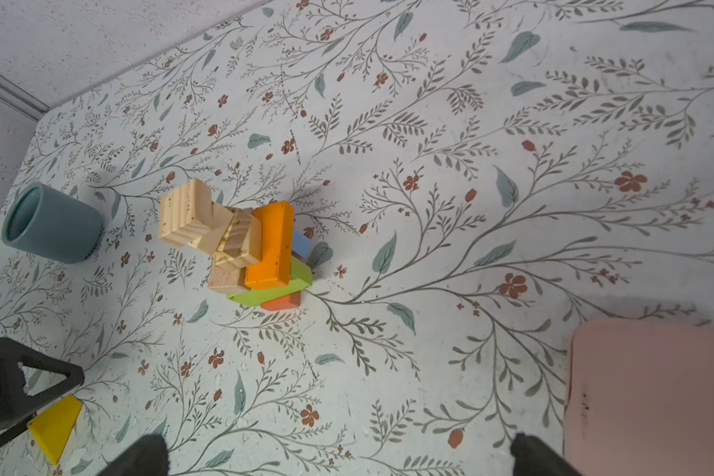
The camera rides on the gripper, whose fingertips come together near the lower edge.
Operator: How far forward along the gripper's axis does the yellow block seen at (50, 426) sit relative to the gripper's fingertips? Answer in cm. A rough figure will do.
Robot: 19 centimetres
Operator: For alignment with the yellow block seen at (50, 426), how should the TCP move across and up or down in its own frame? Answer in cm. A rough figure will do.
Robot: 29 centimetres left, 22 centimetres down
